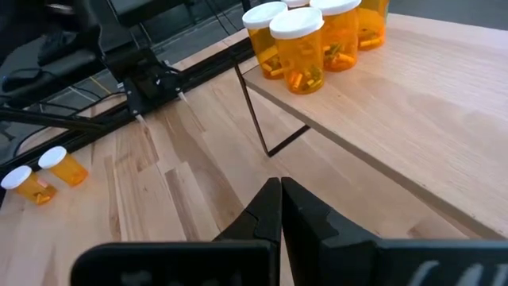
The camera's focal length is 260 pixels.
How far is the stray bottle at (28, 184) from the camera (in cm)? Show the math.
Actual span: about 4.4 cm
Edges: (23, 196), (35, 173)
Apparent span = sqrt((35 - 23)^2 + (196 - 173)^2) = 26 px
Depth = focal length * actual span / apparent span = 260 * 4.4 / 26 = 44.0 cm
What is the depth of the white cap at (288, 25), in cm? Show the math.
Actual span: about 4.3 cm
Edges: (270, 30), (321, 17)
Apparent span = sqrt((321 - 270)^2 + (30 - 17)^2) = 53 px
Depth = focal length * actual span / apparent span = 260 * 4.3 / 53 = 21.1 cm
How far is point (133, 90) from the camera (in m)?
0.604
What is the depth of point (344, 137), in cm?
20.1
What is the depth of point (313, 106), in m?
0.236
